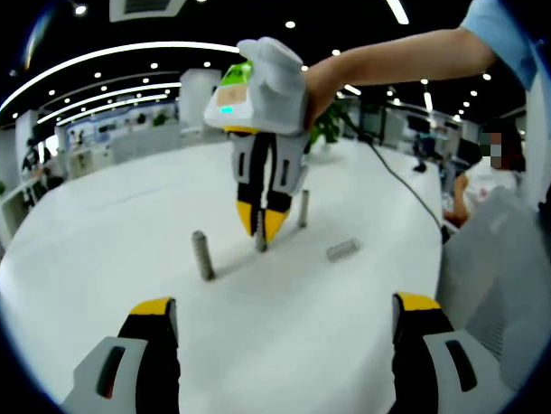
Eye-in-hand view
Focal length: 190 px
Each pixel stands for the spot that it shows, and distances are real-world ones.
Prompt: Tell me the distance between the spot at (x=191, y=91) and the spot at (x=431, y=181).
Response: 205.3 inches

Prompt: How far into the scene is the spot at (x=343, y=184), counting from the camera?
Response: 19.1 inches

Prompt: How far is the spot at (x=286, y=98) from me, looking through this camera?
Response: 4.9 inches

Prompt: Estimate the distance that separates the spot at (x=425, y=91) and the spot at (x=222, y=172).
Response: 226.9 inches

